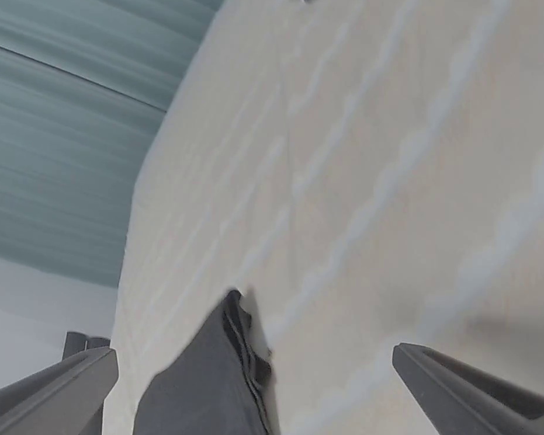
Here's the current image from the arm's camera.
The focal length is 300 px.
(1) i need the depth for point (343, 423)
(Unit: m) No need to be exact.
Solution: 0.16
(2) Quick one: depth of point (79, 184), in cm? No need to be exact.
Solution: 167
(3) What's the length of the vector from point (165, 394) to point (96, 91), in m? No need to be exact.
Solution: 1.57
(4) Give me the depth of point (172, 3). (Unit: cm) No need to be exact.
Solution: 119
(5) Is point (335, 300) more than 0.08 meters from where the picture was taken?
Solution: Yep
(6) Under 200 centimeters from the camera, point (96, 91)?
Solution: Yep
